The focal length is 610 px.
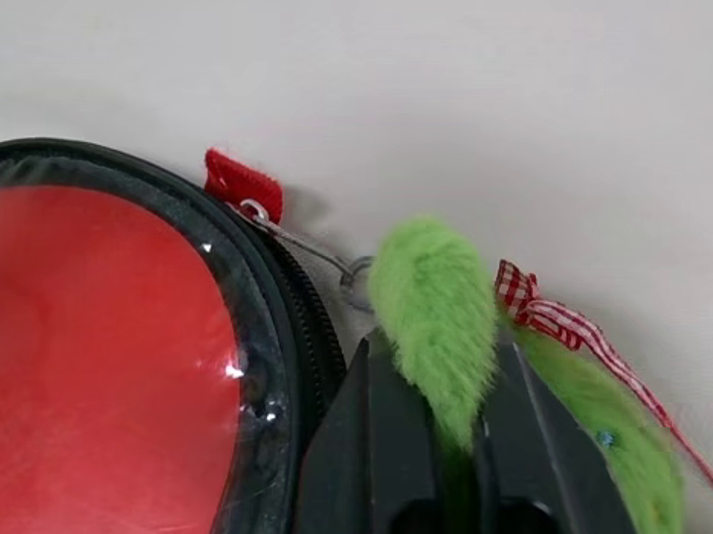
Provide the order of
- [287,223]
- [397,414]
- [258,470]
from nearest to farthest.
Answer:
[397,414] → [258,470] → [287,223]

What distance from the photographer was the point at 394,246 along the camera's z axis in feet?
0.291

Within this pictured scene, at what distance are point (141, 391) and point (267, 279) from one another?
3.5 cm

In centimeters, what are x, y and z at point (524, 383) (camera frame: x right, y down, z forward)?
(2.0, 1.4, 7.0)

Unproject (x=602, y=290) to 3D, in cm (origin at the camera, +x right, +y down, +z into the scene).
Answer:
(5.0, 0.5, 12.1)

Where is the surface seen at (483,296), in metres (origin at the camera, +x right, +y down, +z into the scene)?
(0.017, 0.004, 0.079)

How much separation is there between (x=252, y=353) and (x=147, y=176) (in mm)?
58

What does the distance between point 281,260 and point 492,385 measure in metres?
0.075

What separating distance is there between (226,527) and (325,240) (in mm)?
68

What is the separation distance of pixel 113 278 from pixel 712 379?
0.127 m

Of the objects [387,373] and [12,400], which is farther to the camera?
[12,400]

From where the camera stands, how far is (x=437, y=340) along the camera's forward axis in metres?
0.073

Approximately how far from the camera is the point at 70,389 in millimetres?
130

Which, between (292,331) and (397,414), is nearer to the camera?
(397,414)

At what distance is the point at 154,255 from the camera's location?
0.140m

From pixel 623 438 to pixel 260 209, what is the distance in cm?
9.9

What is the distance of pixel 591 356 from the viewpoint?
10.7 cm

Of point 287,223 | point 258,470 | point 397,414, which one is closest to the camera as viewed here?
point 397,414

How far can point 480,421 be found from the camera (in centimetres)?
6.6

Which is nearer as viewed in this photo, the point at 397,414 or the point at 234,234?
the point at 397,414

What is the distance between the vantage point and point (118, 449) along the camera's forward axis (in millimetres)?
121

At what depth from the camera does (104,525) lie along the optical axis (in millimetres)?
114

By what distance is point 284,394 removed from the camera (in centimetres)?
11.4
